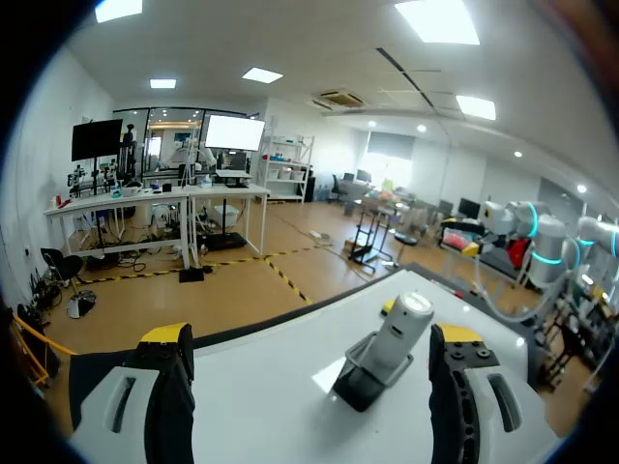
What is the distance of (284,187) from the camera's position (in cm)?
495.2

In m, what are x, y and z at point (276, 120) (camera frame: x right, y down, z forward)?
(-0.912, -2.838, 4.243)

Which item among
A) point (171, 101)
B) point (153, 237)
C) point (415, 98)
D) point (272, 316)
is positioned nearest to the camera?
point (272, 316)

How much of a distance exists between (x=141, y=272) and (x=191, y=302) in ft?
2.375

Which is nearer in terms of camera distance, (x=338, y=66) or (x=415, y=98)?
(x=338, y=66)

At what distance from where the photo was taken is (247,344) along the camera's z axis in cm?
32.1

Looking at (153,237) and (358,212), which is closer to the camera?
(153,237)

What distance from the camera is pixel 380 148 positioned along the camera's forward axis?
505.2cm

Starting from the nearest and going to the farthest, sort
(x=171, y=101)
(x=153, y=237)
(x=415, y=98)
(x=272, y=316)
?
(x=272, y=316) → (x=153, y=237) → (x=415, y=98) → (x=171, y=101)

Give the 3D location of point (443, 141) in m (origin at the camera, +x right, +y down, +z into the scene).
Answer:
(3.025, -2.291, 3.709)

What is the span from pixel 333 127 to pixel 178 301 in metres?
5.449

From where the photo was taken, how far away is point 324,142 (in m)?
5.132

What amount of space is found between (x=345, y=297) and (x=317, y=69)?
3281 millimetres

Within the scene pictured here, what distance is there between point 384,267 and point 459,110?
2.917m

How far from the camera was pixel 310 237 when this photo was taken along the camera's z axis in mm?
3065

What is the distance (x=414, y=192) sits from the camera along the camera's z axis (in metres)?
4.490

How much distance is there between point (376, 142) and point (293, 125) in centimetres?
234.3

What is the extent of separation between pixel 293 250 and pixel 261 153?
306.7cm

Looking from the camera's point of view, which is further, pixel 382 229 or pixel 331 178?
pixel 331 178

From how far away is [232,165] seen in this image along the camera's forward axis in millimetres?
2032

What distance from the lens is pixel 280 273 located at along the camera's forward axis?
2.001 m

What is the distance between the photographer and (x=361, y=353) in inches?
9.68

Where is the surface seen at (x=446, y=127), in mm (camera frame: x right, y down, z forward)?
(2623, -2232, 2997)
